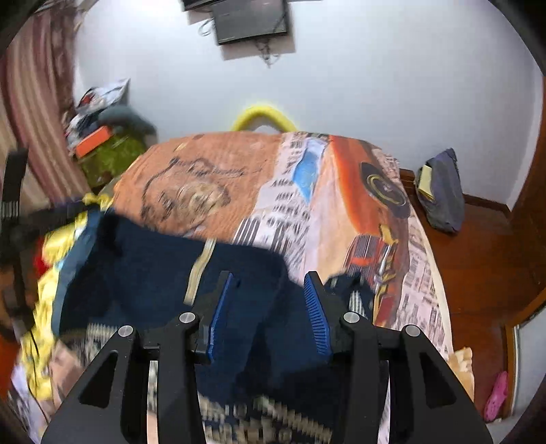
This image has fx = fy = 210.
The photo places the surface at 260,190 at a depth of 42.9 cm.
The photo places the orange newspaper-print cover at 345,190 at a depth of 40.9 cm.
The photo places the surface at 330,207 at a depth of 38.6 cm.
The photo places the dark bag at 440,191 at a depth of 88.1 cm.
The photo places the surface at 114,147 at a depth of 114.1 cm.
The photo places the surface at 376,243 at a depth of 34.8 cm.
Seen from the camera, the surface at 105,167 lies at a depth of 111.5 cm.
